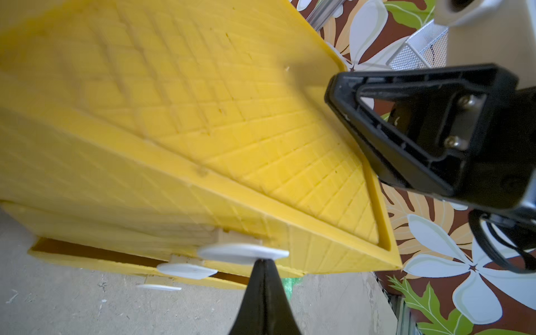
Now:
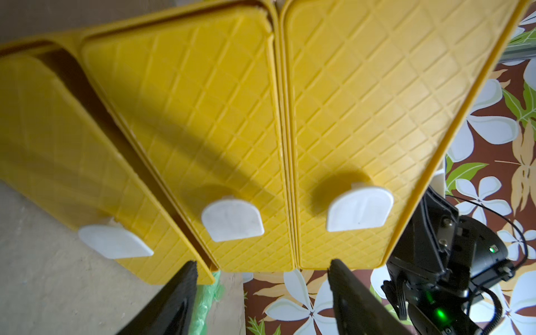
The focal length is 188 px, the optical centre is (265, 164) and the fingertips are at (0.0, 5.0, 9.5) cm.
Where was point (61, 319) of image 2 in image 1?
[169, 321]
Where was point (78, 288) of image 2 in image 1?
[172, 302]
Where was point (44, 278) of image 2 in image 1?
[149, 302]
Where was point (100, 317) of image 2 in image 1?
[194, 314]
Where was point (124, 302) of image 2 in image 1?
[210, 301]
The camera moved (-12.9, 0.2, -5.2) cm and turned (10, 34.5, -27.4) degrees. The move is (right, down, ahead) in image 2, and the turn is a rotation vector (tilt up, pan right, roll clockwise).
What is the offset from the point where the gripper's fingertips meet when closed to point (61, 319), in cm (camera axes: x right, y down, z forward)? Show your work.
Match in image 1: (169, 321)
Lens distortion: small
With the camera's turn undone = (169, 321) rotated by (-10, -34.5, 27.4) degrees = (-498, 470)
Parallax in x = -498 − 61 = -559 px
Pixels from centre = -498 − 265 = -763 px
Depth = (focal length × move right − pixels from centre × move ahead) / parallax = (188 × (-12.9) − (-763) × (-5.2)) / (-559) = (-2425.2 − 3967.6) / (-559) = -6392.8 / (-559) = 11.4 cm
Right of the camera ≈ -12.4 cm
Down from the camera ≈ 8.9 cm
From the fingertips = (right, down, depth) − fingertips = (-12.4, 8.9, 11.4) − (0.0, 5.0, 9.5) = (-12.4, 3.9, 1.9) cm
Between the fingers? no
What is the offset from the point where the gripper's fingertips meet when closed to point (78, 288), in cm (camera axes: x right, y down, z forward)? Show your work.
Match in image 1: (172, 302)
Lens distortion: small
With the camera's turn undone = (172, 302) rotated by (-10, -34.5, 27.4) degrees = (-389, 393)
Parallax in x = -389 − 78 = -467 px
Pixels from centre = -389 − 265 = -654 px
Depth = (focal length × move right − pixels from centre × move ahead) / parallax = (188 × (-12.9) − (-654) × (-5.2)) / (-467) = (-2425.2 − 3400.8) / (-467) = -5826 / (-467) = 12.5 cm
Right of the camera ≈ -12.5 cm
Down from the camera ≈ 7.8 cm
From the fingertips = (right, down, depth) − fingertips = (-12.5, 7.8, 12.5) − (0.0, 5.0, 9.5) = (-12.5, 2.8, 3.0) cm
Between the fingers? no
